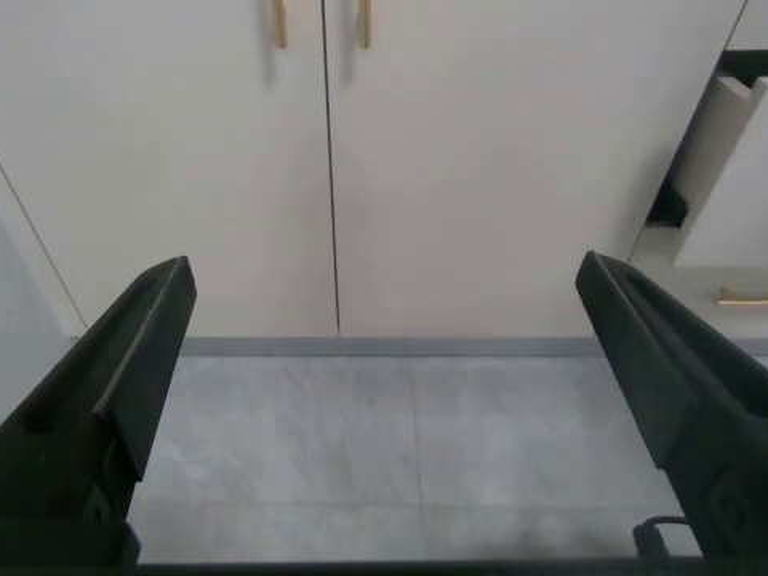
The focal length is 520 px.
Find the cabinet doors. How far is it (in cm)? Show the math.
Position in the image: (480, 144)
Edges: (333, 168), (666, 168)
Apparent span = 666 - 333 = 333 px
Physical span ~ 36.8 cm
Distance = focal length * physical span / apparent span = 520 * 36.8 / 333 = 57.5 cm
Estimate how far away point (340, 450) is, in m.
0.773
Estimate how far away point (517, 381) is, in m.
0.852
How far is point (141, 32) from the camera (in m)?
0.469
